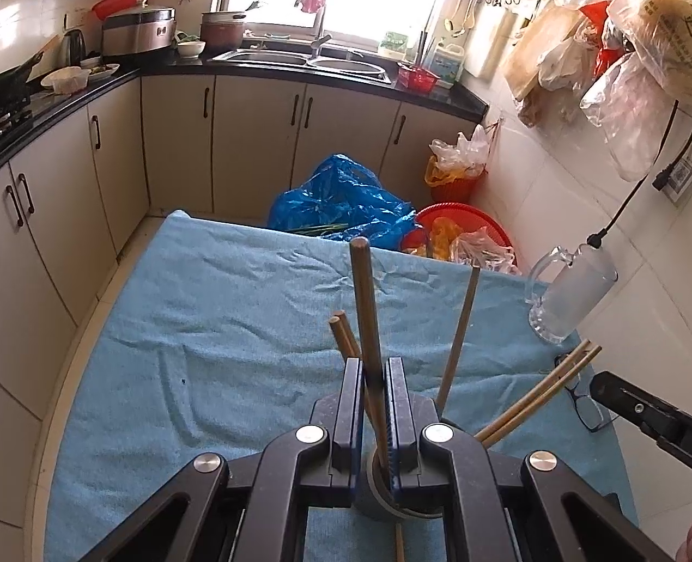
How far is pixel x=287, y=61 beyond pixel x=502, y=131 as seen from the camera? -> It's 0.186 meters deeper.
what depth is pixel x=212, y=392 at -> About 0.306 meters from the camera.
Does pixel x=311, y=485 lie farther from the camera than the round grey holder at x=380, y=502? (Y/N) -> N
